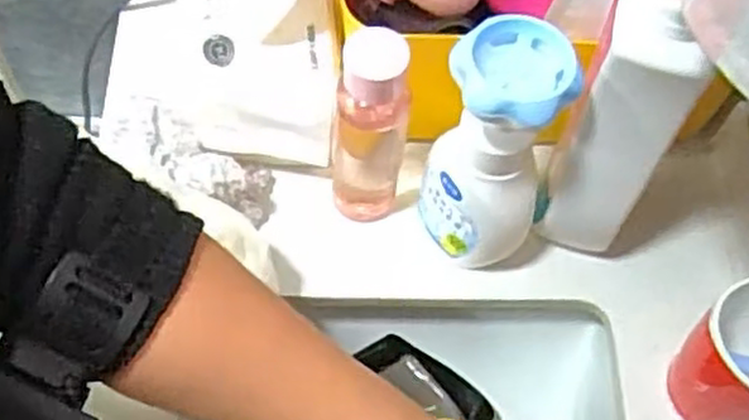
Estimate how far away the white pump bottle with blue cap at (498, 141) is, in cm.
52.8
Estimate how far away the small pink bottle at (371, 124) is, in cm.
54.6
